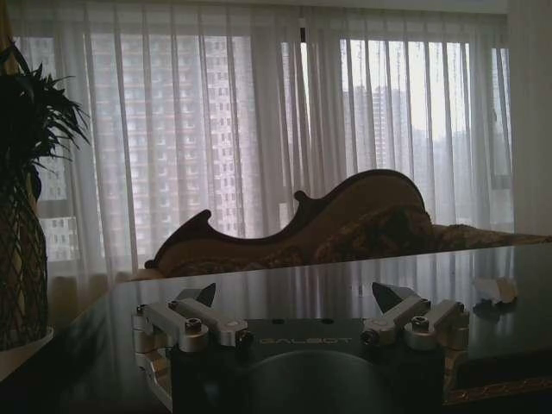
Check: the table at (345,276) nearer than 4 ft to camera?
yes

Could you check which is nearer to the camera, the wad at (497,290) or the spot at pixel (178,150)?
the wad at (497,290)

What distance separates the spot at pixel (111,234) from the camera (feet)?
approx. 7.7 ft

Please give distance of the spot at pixel (178,150) from the table at (345,276). In feet, please.
approx. 6.7 ft

Of the spot at pixel (48,125) and the spot at pixel (218,149), which sits deeper in the scene?
the spot at pixel (218,149)

